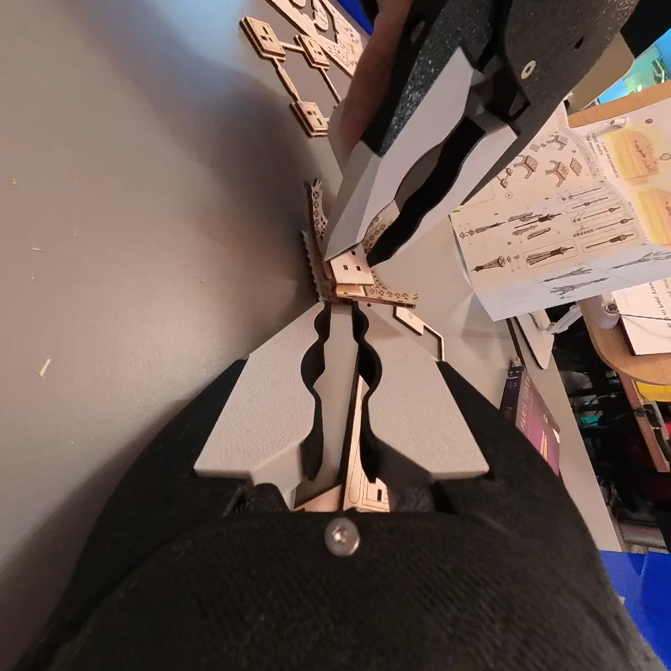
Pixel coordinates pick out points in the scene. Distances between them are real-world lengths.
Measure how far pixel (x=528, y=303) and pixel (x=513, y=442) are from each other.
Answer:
248 mm
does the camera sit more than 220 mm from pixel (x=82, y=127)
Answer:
no
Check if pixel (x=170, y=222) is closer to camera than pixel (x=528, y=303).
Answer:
yes
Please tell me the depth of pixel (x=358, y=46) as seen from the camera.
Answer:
314 mm
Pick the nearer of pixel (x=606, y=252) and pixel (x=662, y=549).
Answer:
pixel (x=606, y=252)
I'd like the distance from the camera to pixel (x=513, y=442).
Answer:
69 mm
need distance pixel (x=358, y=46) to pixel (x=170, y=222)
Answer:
337 mm
